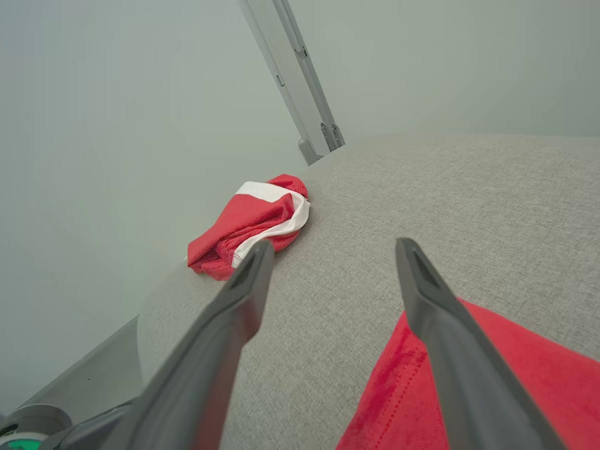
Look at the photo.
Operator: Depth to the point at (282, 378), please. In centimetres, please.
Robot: 23cm.
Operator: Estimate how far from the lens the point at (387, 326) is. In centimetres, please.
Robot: 21cm.
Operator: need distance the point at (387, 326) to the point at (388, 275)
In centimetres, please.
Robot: 5cm.
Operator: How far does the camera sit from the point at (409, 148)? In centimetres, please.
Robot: 43cm.
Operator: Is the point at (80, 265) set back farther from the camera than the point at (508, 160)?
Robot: Yes.
